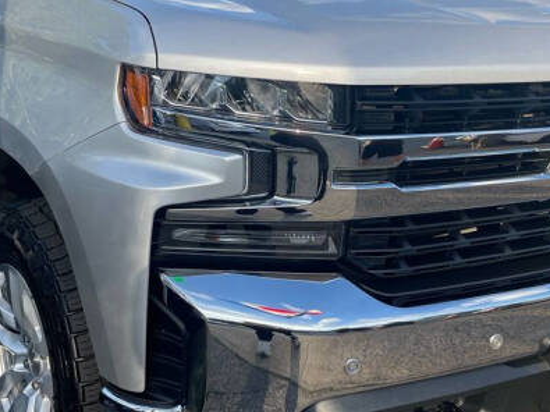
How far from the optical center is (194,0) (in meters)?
2.01

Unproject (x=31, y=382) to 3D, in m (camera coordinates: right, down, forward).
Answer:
(-0.61, 0.44, 2.33)

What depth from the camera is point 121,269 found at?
1839mm

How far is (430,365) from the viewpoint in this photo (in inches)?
74.2

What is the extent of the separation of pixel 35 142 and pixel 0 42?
0.43m

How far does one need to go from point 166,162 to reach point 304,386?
0.51 meters

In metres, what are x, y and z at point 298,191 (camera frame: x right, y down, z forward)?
(0.05, -0.03, 1.81)

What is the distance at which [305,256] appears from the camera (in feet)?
6.06

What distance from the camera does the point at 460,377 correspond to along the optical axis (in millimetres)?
1930

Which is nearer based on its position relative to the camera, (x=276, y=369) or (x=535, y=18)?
(x=276, y=369)

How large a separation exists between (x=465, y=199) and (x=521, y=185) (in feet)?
0.49

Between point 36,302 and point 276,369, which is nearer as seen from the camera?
point 276,369

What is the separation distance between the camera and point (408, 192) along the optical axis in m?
1.87

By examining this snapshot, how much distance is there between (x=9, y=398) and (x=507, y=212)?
1379 mm

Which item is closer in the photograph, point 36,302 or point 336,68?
point 336,68

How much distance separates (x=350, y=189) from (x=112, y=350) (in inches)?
23.2

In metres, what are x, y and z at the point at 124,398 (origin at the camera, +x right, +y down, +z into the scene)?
(-0.31, 0.40, 1.92)

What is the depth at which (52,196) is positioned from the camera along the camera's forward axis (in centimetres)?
201

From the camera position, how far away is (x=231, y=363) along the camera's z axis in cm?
177

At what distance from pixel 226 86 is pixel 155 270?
0.39 meters

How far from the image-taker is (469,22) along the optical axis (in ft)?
6.59
